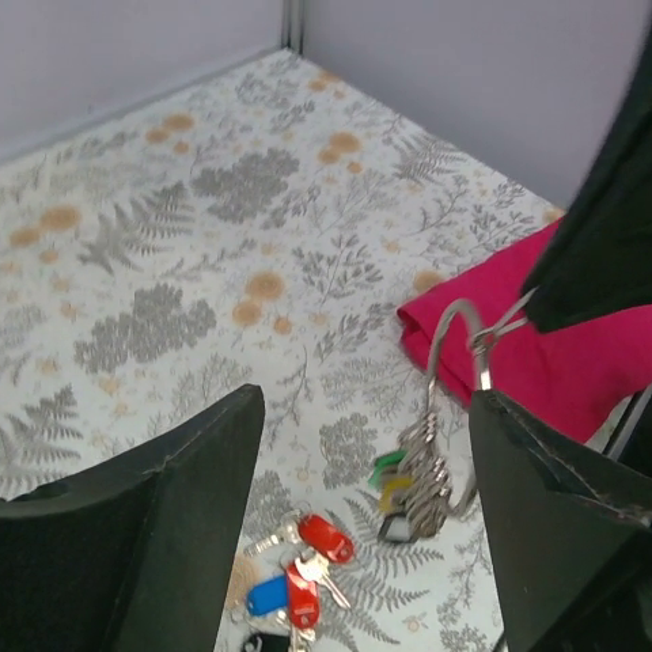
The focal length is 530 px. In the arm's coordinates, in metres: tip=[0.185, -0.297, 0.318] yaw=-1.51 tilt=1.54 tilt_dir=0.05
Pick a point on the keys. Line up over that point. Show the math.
Keys: at (299, 577)
Spot straight below the gripper: (301, 609)
Error right in the picture ≈ -0.004 m
Error up in the picture ≈ 0.021 m
Picture right, in the arm's axes = (cos(yaw), sin(yaw)) = (cos(-1.51), sin(-1.51)) = (0.061, -0.998)
Picture up, in the arm's axes = (-sin(yaw), cos(yaw)) = (0.998, 0.061)
Move = error right × picture right + error up × picture up = -0.004 × (0.061, -0.998) + 0.021 × (0.998, 0.061) = (0.021, 0.005) m
Target = tip + move = (0.185, -0.297) + (0.021, 0.005) = (0.206, -0.292) m
Length of the move = √(0.021² + 0.005²) = 0.022 m
Lined up to begin with (within 0.02 m)? 0.022 ≥ 0.02, so no
